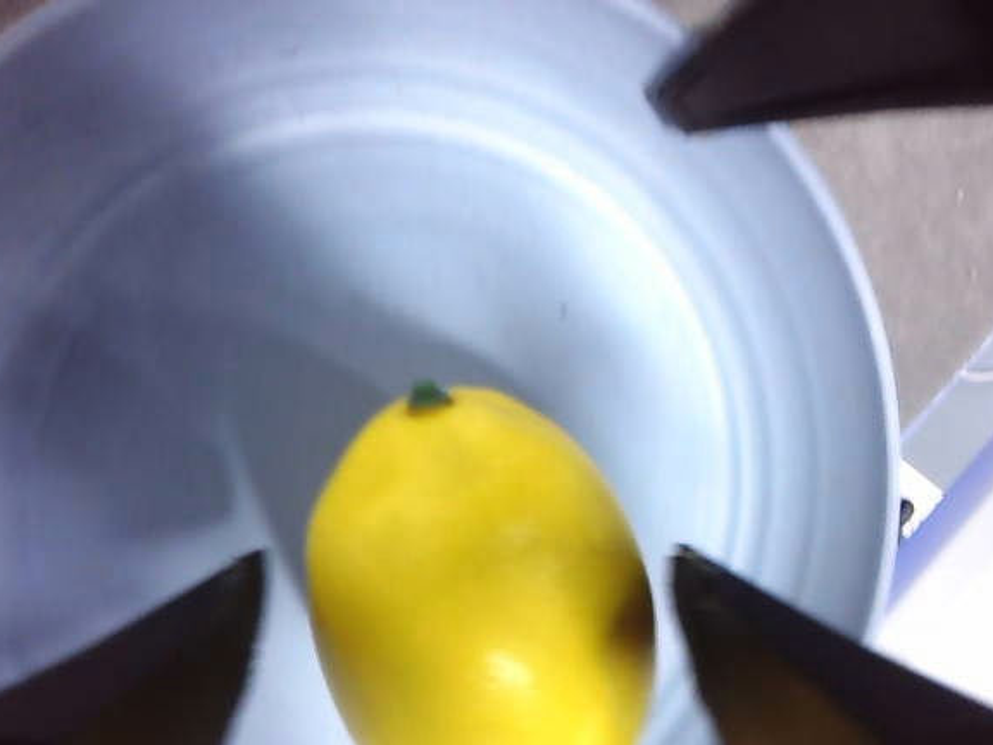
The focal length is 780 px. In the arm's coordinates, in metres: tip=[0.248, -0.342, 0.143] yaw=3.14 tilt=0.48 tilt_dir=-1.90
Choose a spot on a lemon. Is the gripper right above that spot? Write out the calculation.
Lemon: pixel (487, 604)
Going straight down, the gripper lands at: (470, 573)
Offset right in the image: about -0.001 m
Offset up in the image: about -0.002 m
Image right, in the arm's axes = (cos(yaw), sin(yaw)) = (cos(3.14), sin(3.14)) = (-1.000, 0.002)
Image up, in the arm's axes = (-sin(yaw), cos(yaw)) = (-0.002, -1.000)
Move = offset right * image right + offset up * image up = -0.001 * (-1.000, 0.002) + (-0.002) * (-0.002, -1.000) = (0.001, 0.002) m
New position = tip + move = (0.248, -0.342) + (0.001, 0.002) = (0.249, -0.340) m
Distance to move = sqrt(0.001^2 + 0.002^2) = 0.002 m
Lined up (within 0.02 m)? 0.002 < 0.02, so yes
